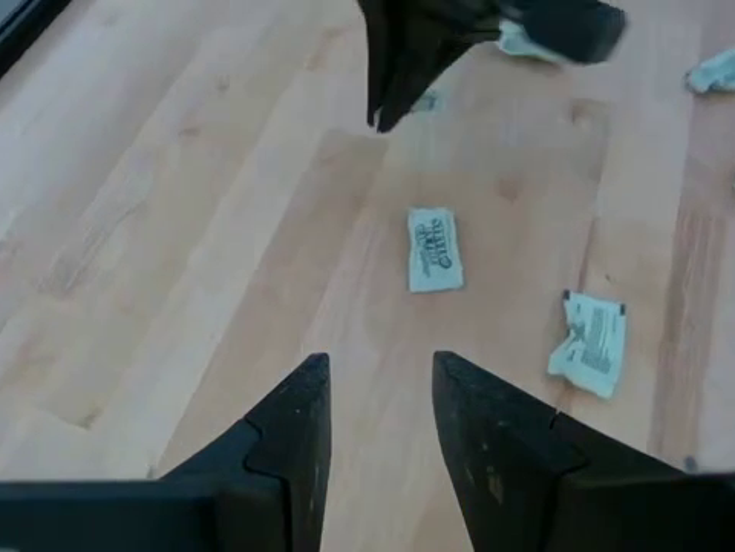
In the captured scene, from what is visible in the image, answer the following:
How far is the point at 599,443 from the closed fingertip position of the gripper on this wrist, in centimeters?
5.1

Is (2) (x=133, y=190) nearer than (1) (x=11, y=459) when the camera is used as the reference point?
No

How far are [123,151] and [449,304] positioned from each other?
269 millimetres

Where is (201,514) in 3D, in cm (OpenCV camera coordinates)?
(-1.2, 1.7, 3.4)

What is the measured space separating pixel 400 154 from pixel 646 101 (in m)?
0.177

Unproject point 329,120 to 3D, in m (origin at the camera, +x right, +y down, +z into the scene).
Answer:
(-0.029, -0.115, 0.369)

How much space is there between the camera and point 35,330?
298 mm

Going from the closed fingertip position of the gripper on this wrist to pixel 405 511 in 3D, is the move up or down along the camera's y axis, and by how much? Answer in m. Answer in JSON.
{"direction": "down", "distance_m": 0.096}

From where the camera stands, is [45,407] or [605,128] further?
[605,128]

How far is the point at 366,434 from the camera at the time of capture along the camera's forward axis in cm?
26.3

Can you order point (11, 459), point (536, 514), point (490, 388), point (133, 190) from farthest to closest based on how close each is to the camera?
point (133, 190) > point (11, 459) > point (490, 388) > point (536, 514)

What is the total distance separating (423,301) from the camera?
11.72 inches

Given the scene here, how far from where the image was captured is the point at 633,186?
0.329 metres

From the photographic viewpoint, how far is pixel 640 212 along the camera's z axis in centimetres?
31.9

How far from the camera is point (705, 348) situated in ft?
0.912

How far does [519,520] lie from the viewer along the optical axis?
0.228 ft

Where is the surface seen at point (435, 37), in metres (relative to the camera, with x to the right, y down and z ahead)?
(0.033, -0.118, 0.248)

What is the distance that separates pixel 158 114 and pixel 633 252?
0.351 metres

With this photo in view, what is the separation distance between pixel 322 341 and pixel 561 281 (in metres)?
0.145

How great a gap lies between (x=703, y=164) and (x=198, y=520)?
0.386 meters

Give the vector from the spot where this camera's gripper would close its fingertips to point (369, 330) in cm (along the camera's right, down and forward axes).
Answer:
(-0.1, 1.2, 18.1)

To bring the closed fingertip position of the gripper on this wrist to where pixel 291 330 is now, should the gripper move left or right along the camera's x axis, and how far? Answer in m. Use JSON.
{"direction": "left", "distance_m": 0.048}

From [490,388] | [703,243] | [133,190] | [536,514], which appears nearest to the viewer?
[536,514]

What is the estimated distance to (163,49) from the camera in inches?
16.38

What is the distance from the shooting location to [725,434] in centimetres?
25.7

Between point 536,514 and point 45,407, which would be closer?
point 536,514
